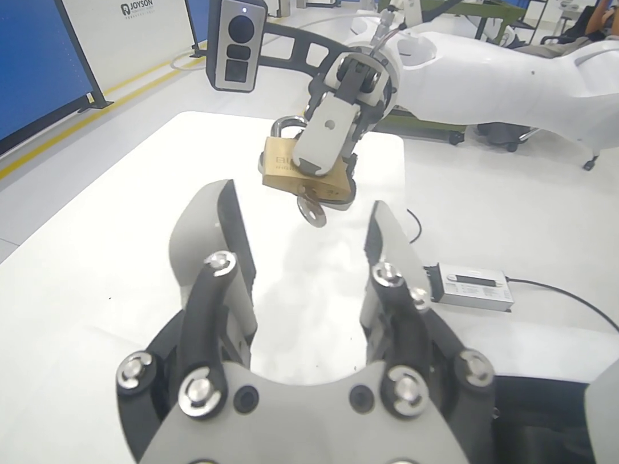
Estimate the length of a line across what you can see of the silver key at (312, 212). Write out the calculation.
Actual span ≈ 1.9 cm
Edge pixels: (300, 193), (322, 226)
Span in pixels = sqrt((322 - 300)^2 + (226 - 193)^2) = 40 px
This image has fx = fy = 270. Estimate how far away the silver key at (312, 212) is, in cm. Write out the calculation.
Distance from the camera = focal length * actual span / span in pixels = 270 * 1.9 / 40 = 12.8 cm
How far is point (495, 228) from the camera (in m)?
1.274
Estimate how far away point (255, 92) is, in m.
2.431
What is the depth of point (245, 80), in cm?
21.2
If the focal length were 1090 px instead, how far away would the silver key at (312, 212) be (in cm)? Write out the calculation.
Distance from the camera = focal length * actual span / span in pixels = 1090 * 1.9 / 40 = 51.8 cm
